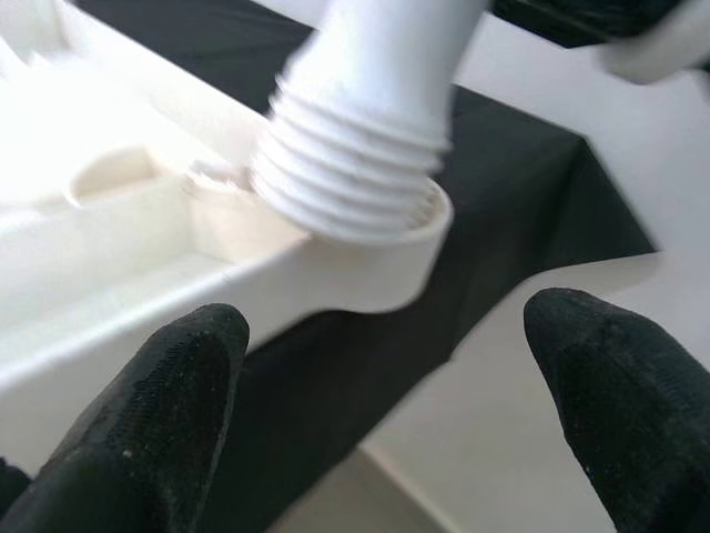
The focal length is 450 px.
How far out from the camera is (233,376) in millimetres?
91

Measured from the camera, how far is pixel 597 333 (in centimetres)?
7.6

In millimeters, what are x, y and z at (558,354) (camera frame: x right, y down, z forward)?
(37, 17, 85)

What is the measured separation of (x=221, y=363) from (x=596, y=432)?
6.7cm

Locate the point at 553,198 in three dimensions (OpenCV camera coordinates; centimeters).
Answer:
(15.9, -5.5, 37.3)

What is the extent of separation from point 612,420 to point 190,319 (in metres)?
0.077

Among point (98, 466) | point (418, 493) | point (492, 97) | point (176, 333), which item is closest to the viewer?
point (98, 466)

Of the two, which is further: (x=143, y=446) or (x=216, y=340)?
(x=216, y=340)

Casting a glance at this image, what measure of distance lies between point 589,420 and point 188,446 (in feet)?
0.218

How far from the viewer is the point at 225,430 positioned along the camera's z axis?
0.090m

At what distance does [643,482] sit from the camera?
65mm

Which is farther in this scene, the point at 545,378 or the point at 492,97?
the point at 492,97

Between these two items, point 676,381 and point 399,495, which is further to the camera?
point 399,495

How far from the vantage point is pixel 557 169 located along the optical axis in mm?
359

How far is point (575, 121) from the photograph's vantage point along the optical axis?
378mm

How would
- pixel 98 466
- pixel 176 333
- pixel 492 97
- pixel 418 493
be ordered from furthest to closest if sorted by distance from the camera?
1. pixel 418 493
2. pixel 492 97
3. pixel 176 333
4. pixel 98 466

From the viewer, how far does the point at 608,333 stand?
0.245 ft

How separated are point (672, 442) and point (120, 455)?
0.240 ft

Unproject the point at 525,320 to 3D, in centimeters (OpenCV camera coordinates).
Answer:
(3.7, 1.2, 10.1)

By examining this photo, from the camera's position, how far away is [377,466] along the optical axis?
815 millimetres

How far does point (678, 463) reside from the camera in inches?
2.36
